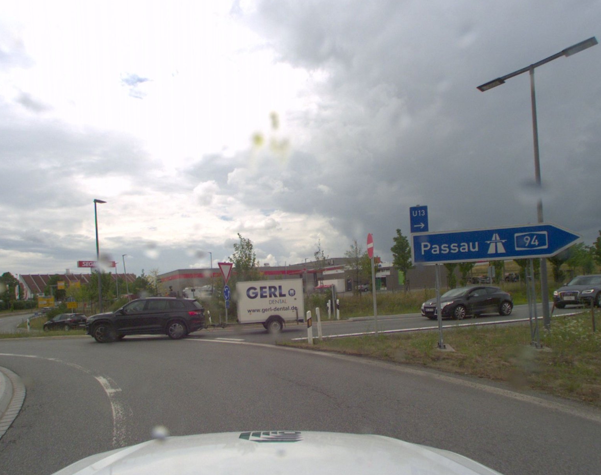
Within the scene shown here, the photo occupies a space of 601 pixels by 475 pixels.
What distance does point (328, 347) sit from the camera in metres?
9.74

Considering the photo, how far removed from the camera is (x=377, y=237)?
9722 mm

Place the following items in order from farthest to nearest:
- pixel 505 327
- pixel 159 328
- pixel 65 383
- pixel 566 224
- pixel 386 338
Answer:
pixel 159 328
pixel 505 327
pixel 386 338
pixel 566 224
pixel 65 383

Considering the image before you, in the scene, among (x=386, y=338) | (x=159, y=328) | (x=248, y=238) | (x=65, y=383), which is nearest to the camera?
(x=65, y=383)

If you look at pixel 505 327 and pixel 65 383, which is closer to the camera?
pixel 65 383

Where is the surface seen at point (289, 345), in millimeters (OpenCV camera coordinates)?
(-343, 3088, 10662)

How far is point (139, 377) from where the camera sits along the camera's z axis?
6.64 meters

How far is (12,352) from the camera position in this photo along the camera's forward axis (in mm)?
11439

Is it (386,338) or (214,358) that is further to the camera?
(386,338)

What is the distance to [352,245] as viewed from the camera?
36.4 metres

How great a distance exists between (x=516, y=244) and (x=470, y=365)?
11.2 ft

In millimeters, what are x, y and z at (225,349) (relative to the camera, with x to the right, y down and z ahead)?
(-2178, 3142, 10372)

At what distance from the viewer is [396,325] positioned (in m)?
14.5

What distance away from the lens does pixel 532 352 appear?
8.28 m

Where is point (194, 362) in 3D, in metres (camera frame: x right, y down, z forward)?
(-2.40, 2.77, 8.07)

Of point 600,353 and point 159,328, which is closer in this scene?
point 600,353

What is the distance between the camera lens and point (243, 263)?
1288 inches

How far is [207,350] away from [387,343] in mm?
4912

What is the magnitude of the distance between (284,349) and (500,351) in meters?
5.06

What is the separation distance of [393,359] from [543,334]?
16.4 feet

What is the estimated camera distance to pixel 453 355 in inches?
330

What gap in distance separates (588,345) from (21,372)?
12.2m

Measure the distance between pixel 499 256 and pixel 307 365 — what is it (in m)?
5.10
